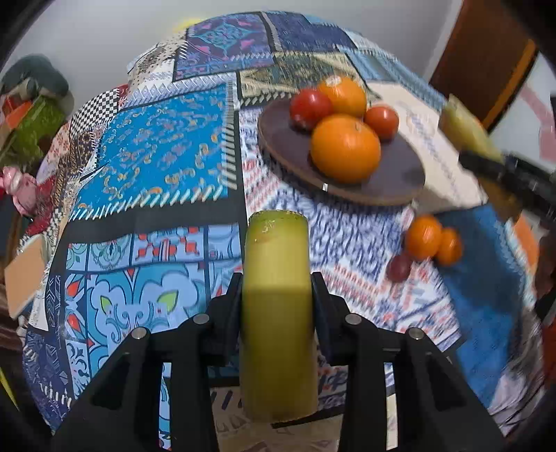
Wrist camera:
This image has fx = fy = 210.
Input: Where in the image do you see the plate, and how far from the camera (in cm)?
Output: (400, 174), 20.2 cm
